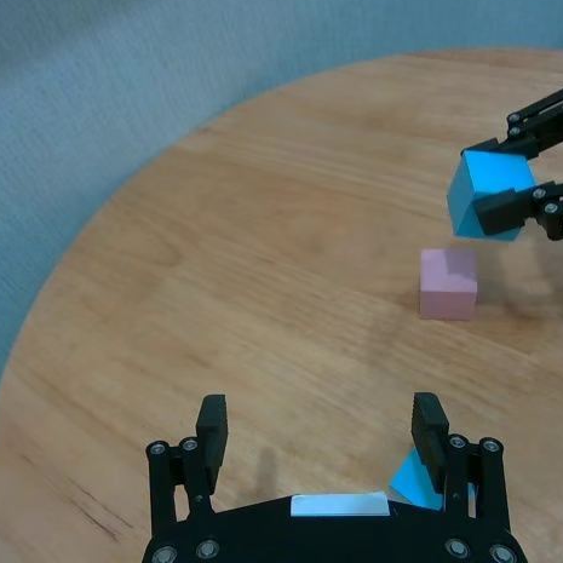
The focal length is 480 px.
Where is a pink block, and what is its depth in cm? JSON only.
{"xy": [447, 269], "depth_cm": 26.8}
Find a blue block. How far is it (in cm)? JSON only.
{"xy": [484, 172], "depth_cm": 21.8}
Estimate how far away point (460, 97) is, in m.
0.407
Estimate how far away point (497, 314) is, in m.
0.279
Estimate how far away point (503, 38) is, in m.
0.775
